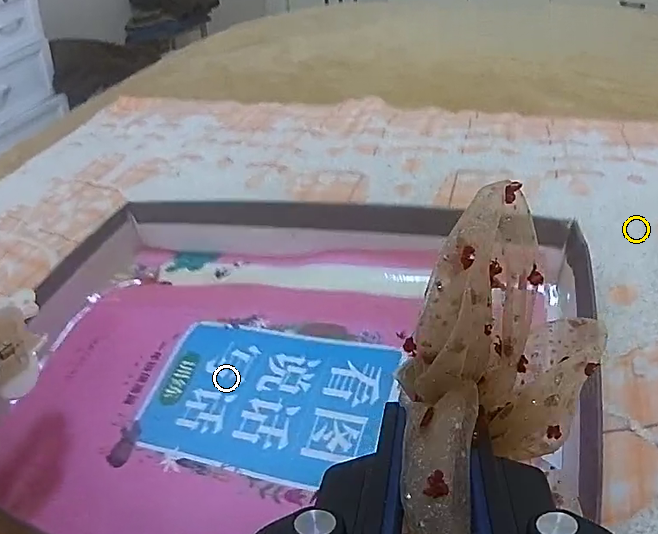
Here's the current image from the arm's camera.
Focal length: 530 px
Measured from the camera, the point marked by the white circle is 25.6 cm away.
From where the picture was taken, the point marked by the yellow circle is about 30.3 cm away.
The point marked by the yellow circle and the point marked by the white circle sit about 26.6 cm from each other.
